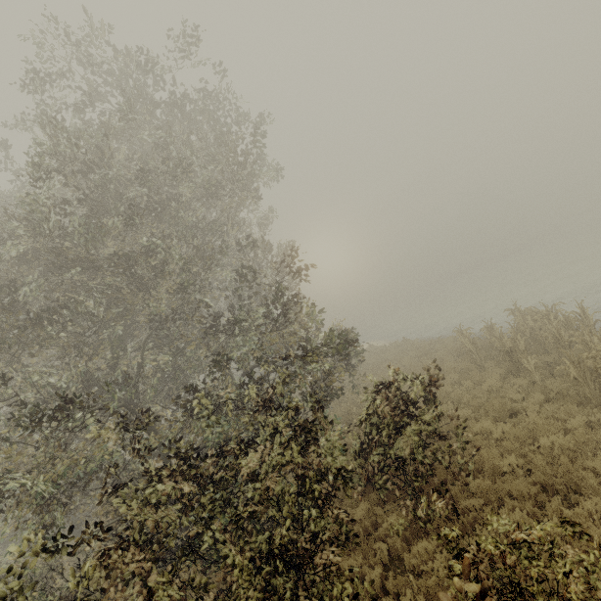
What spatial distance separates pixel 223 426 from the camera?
771 centimetres

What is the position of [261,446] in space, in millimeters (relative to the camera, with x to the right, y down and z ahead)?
(-663, 2500, 5355)

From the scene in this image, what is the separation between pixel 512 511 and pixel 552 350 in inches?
332

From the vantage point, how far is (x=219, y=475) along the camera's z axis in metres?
5.49

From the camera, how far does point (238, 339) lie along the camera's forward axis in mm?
9593

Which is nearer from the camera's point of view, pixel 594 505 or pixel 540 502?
pixel 594 505

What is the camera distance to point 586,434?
26.0 feet

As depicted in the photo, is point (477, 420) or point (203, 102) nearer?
point (477, 420)

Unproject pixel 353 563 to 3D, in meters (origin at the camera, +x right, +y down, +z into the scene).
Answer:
(1.14, 5.63, 6.76)

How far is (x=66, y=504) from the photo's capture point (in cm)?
593

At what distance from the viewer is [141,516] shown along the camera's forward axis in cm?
388

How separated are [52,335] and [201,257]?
417cm

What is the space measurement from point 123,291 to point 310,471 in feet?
19.5

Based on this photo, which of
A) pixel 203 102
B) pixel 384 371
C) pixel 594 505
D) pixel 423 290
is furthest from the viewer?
pixel 423 290

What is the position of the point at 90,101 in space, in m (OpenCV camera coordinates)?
(-6.15, -5.83, 9.05)

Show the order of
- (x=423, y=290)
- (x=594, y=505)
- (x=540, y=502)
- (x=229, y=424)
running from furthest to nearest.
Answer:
1. (x=423, y=290)
2. (x=229, y=424)
3. (x=540, y=502)
4. (x=594, y=505)

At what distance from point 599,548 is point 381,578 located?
5085 millimetres

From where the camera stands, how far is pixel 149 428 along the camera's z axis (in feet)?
29.0

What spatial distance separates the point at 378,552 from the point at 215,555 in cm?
361

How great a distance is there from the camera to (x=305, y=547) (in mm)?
5445

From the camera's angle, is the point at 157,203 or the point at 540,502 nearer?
the point at 540,502
